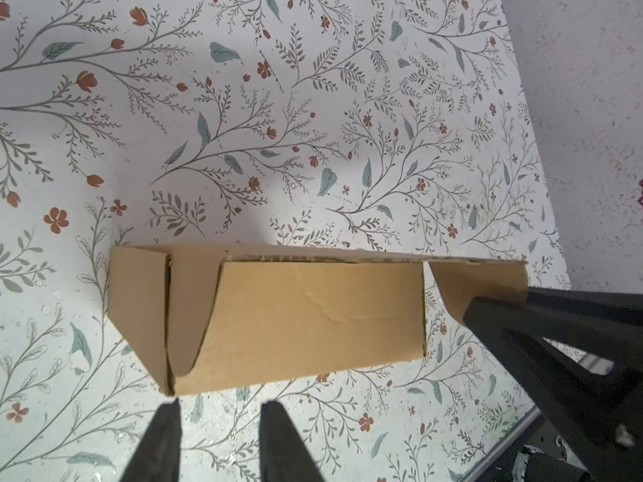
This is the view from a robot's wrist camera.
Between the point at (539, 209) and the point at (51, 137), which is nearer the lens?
the point at (51, 137)
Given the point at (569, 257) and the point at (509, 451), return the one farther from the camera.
the point at (569, 257)
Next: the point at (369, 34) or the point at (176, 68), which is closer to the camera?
the point at (176, 68)
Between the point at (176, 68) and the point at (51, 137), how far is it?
11.9 centimetres
